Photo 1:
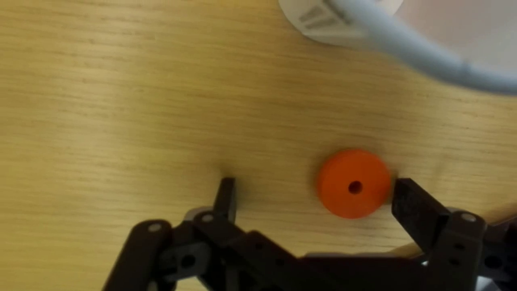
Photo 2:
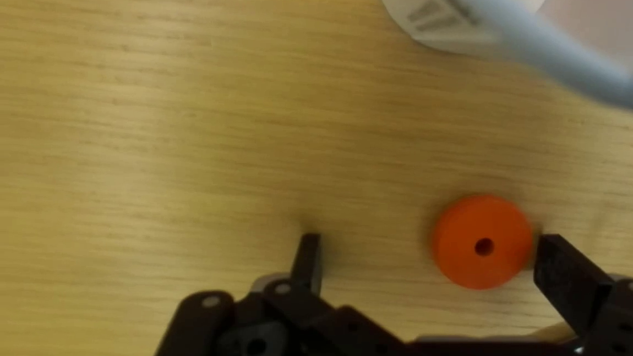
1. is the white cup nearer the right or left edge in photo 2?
Right.
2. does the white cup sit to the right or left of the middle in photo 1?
Right.
